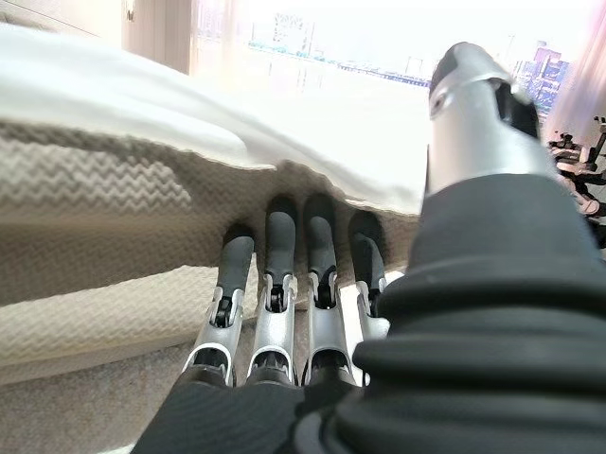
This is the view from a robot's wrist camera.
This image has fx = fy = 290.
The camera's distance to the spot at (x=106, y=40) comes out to 6.7 ft.
